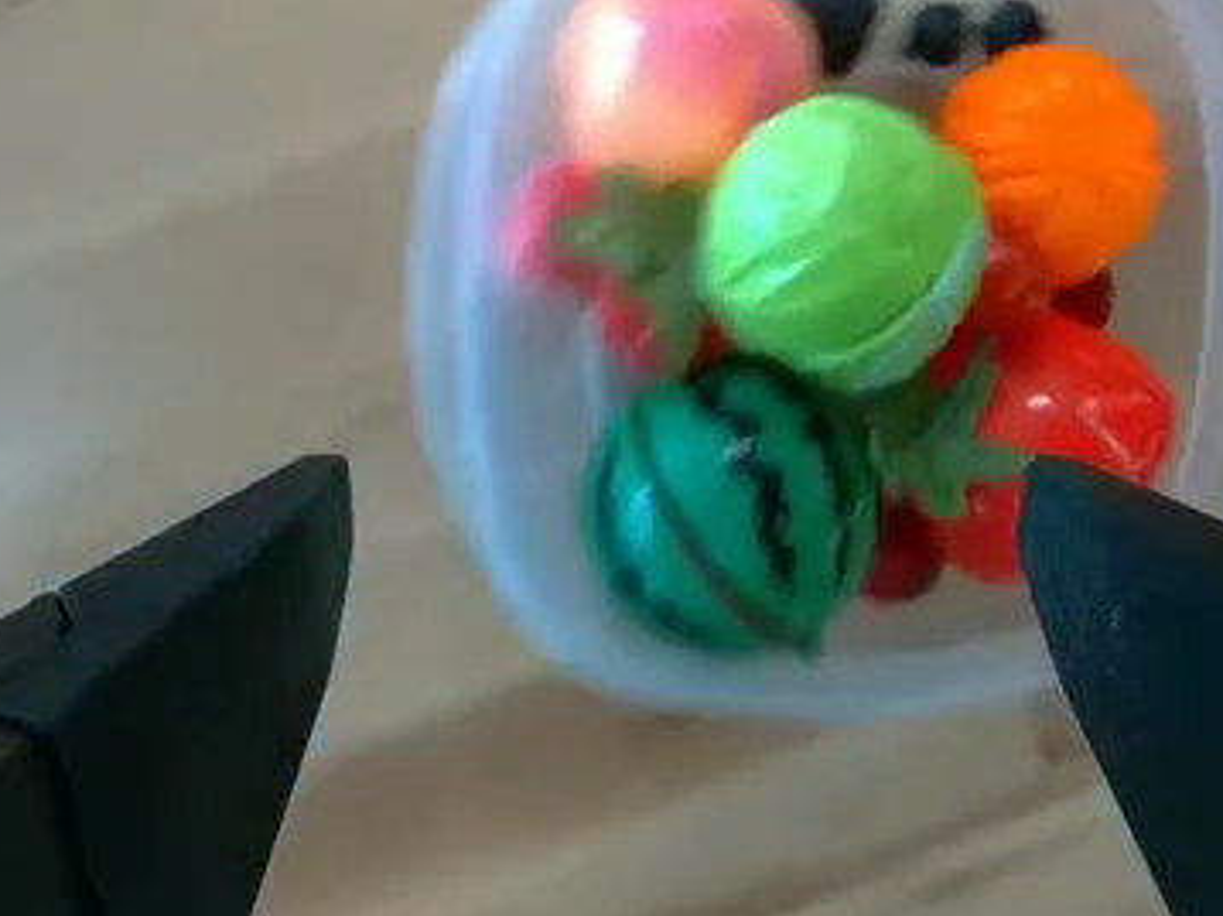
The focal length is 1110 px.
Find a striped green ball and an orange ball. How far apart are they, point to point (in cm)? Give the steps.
Striped green ball: pixel (722, 517), depth ≈ 20.5 cm
Orange ball: pixel (1053, 145), depth ≈ 21.7 cm
Gap in the image plane ≈ 9.7 cm
Depth gap = 21.7 − 20.5 = 1.2 cm
Straight-line distance = √(gap in the image plane² + depth gap²) = √(9.7² + 1.2²) = 9.8 cm
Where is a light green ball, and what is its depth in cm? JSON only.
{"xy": [842, 247], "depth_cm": 18.6}
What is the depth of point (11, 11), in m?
0.236
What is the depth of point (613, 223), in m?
0.208
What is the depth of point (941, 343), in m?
0.199
